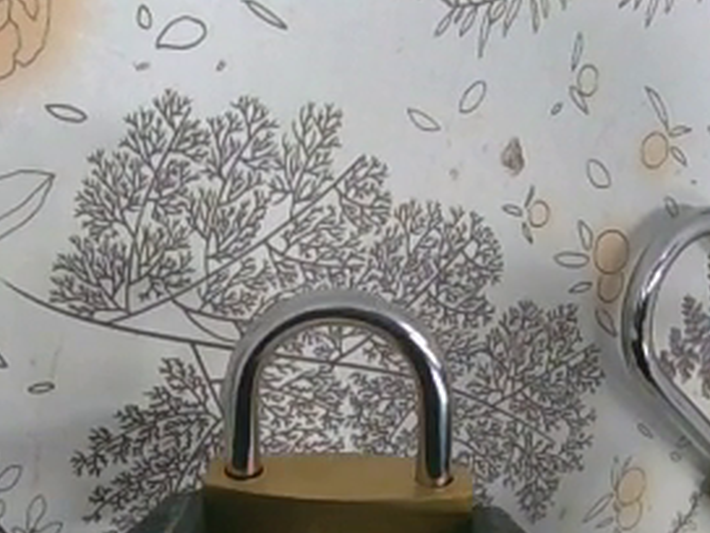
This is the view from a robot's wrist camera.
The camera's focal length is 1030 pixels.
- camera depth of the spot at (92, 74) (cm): 15.7
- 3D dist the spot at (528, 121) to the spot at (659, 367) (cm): 6.4
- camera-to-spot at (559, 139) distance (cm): 21.2
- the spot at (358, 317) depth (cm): 12.9
